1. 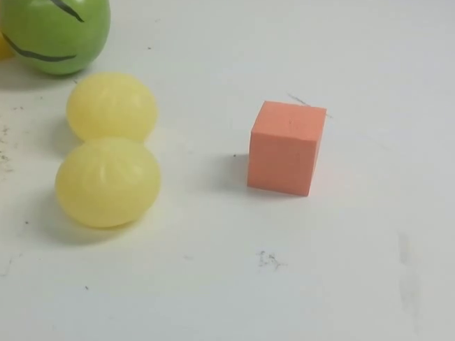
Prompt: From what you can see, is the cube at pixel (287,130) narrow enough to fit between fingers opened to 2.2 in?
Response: Yes.

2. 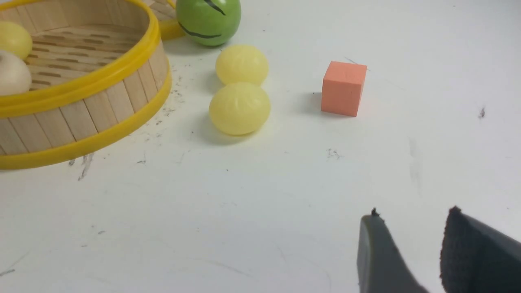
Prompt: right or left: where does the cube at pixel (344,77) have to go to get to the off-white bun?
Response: left

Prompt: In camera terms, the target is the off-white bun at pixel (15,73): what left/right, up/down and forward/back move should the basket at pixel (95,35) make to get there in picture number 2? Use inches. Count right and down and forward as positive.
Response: -0.5, 2.7, -4.6

